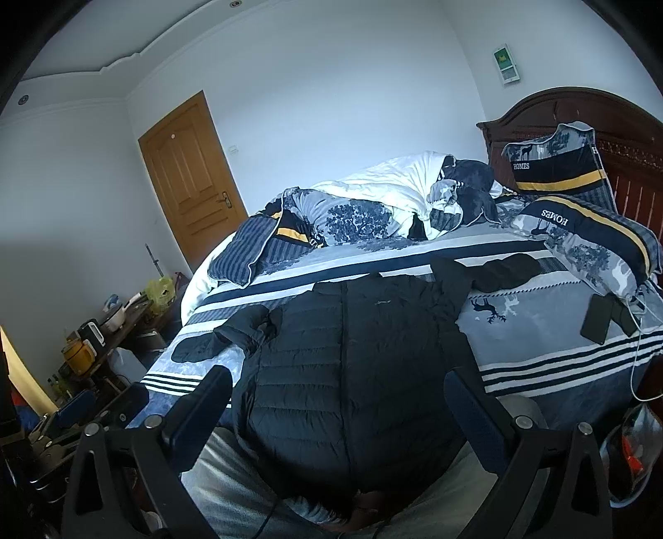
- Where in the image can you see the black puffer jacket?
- (352,353)
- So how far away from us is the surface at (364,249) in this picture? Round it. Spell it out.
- one hundred twelve centimetres
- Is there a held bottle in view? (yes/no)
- no
